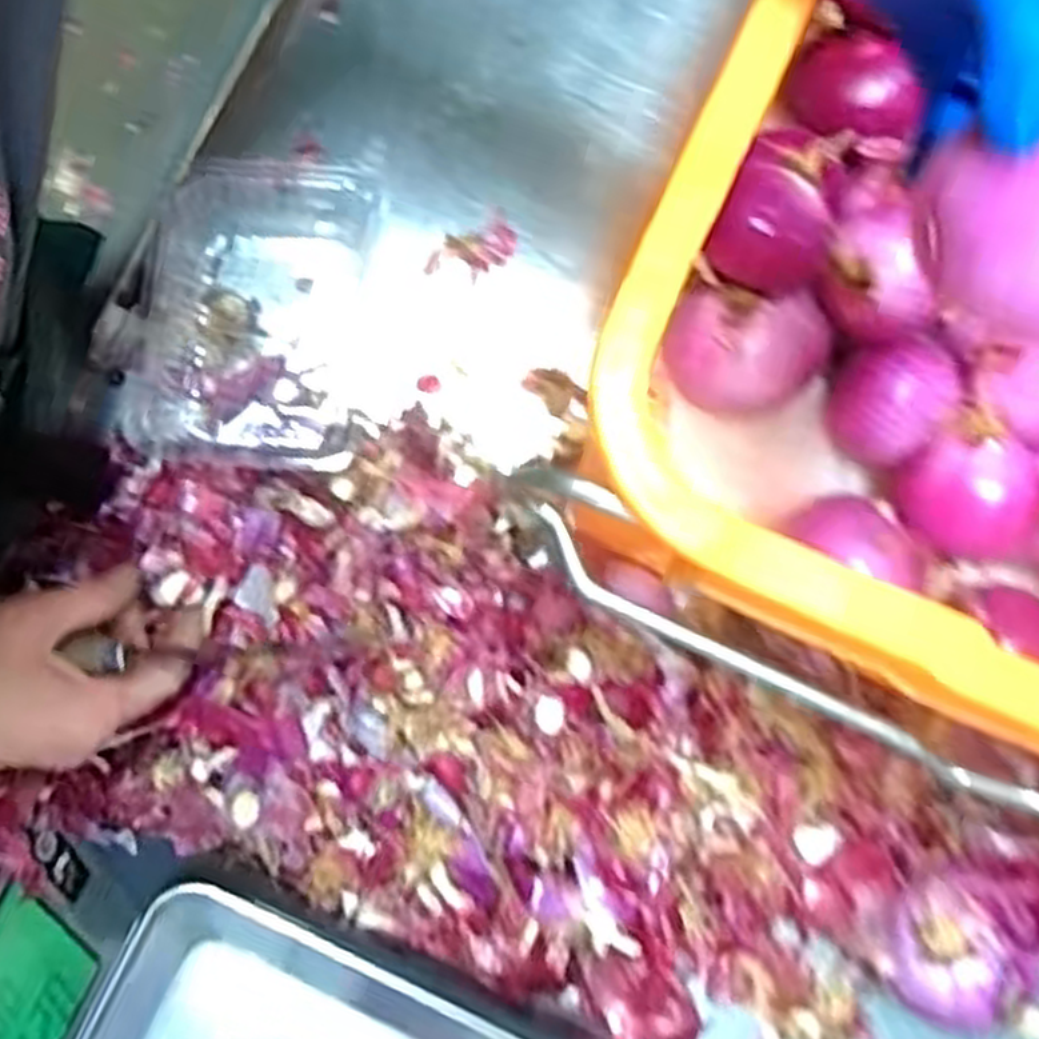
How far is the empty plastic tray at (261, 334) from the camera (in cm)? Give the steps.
Opposite edges: (259, 158), (259, 470)
Actual size ≈ 17.8 cm
Size in the image = 470 − 158 = 312 px
Focal length ≈ 1080 px
Distance = focal length × actual size ÷ size in the image = 1080 × 17.8 ÷ 312 = 61.6 cm
